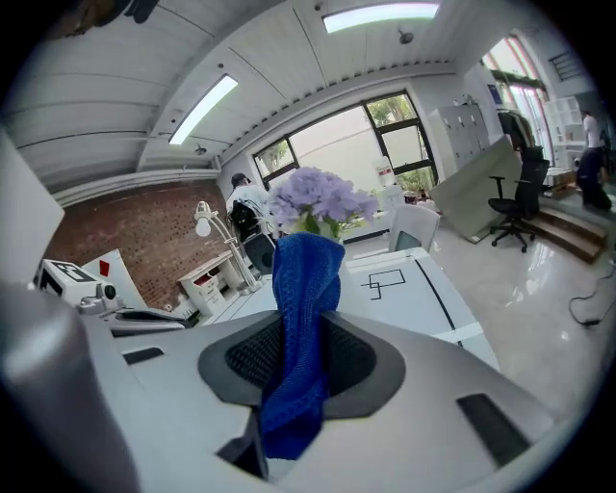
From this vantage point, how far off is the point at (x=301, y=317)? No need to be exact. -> 9 cm or so.
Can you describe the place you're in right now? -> I'm in a bright indoor workspace with a pale slatted ceiling, strip lights, large windows and a brick wall on one side. There are white tables and office chairs around, and a few people are in the background. My gripper is right in front of me, with something blue held up at it.
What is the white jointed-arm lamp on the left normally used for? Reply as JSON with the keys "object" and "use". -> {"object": "desk lamp", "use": "lighting up a work area"}
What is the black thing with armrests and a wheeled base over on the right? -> An office chair.
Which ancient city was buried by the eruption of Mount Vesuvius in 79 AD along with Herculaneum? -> Pompeii was buried along with Herculaneum when Vesuvius erupted in 79 AD.
